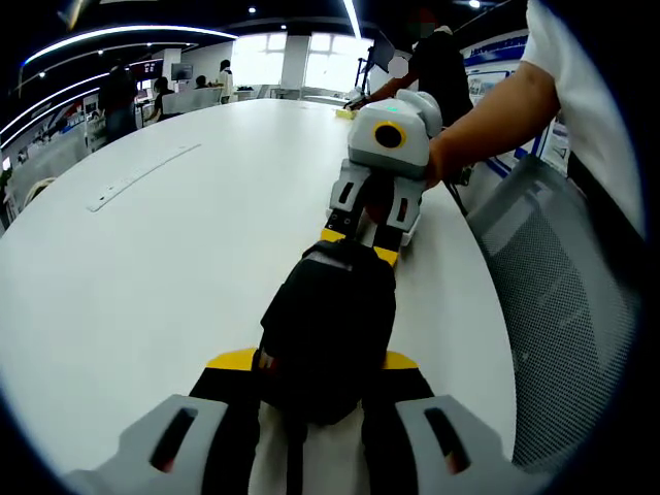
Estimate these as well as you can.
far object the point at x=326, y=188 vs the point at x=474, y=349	point at x=326, y=188
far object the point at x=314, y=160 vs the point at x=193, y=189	point at x=314, y=160
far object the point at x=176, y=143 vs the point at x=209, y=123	point at x=209, y=123
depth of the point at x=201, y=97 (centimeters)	128.1
